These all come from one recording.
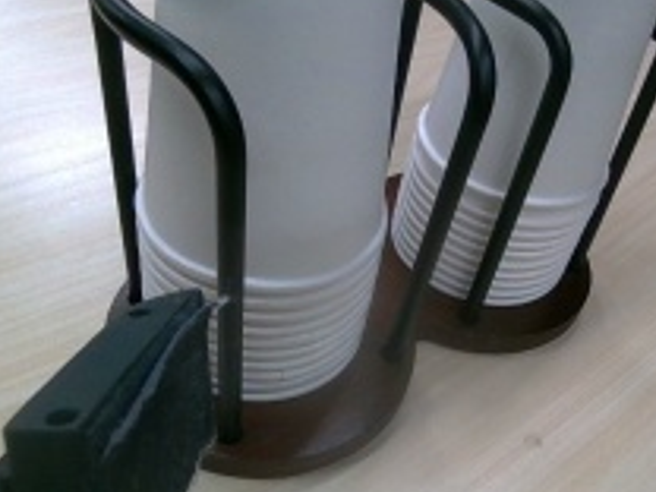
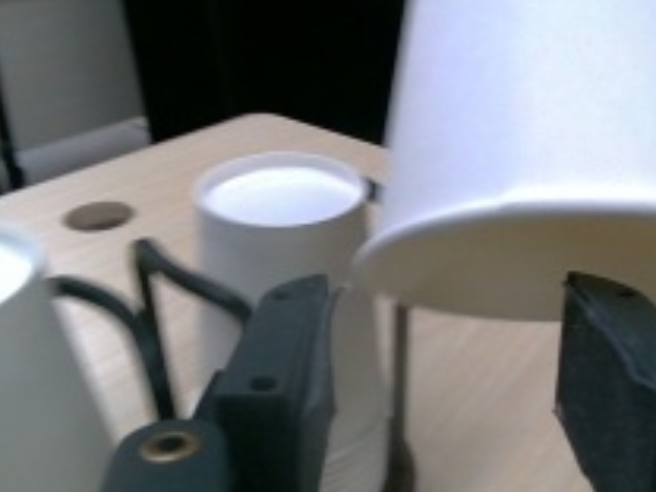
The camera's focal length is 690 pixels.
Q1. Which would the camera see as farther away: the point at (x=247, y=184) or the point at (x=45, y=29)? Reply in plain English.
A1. The point at (x=45, y=29) sits farther back.

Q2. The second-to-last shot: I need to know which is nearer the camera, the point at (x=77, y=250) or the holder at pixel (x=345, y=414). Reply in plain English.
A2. The holder at pixel (x=345, y=414) is closer to the camera.

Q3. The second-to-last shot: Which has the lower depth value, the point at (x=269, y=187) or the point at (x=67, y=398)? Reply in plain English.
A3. That would be the point at (x=67, y=398).

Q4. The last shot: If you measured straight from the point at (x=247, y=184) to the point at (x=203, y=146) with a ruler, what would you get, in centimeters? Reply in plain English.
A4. About 42.4 cm, straight-line.

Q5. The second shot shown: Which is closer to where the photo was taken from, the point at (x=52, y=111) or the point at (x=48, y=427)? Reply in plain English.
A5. The point at (x=48, y=427) is closest.

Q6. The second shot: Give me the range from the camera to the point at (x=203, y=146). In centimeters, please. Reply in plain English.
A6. 63.8 cm.

